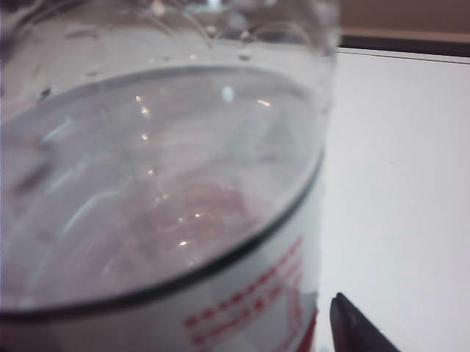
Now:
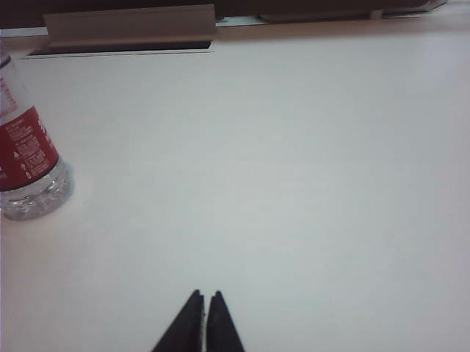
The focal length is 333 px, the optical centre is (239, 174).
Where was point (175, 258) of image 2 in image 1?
out of view
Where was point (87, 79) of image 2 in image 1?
[301, 89]
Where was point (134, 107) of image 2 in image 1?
[399, 166]
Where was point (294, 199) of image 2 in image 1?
out of view
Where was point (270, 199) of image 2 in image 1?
out of view
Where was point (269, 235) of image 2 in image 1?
out of view
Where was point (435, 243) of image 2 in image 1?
out of view
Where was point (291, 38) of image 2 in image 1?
out of view
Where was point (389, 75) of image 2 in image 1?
out of view
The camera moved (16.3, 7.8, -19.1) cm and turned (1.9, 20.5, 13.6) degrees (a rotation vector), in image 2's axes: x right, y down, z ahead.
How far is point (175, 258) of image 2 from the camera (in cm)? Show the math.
Same point in image 1: out of view, so can't triangulate
Estimated depth ≈ 24.9 cm
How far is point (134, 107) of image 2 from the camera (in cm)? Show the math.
Same point in image 1: (399, 166)
Lens distortion: small
Corrected for the turn = (399, 166) rotated by (-1.9, -20.5, -13.6) degrees = (266, 157)
Parallax in x = 266 − 134 = 132 px
Pixels from centre = 266 − 239 = 27 px
Depth = (focal length × move right − pixels from centre × move ahead) / parallax = (333 × 16.3 − 27 × (-19.1)) / 132 = (5427.9 − (-515.7)) / 132 = 5943.6 / 132 = 45.0 cm
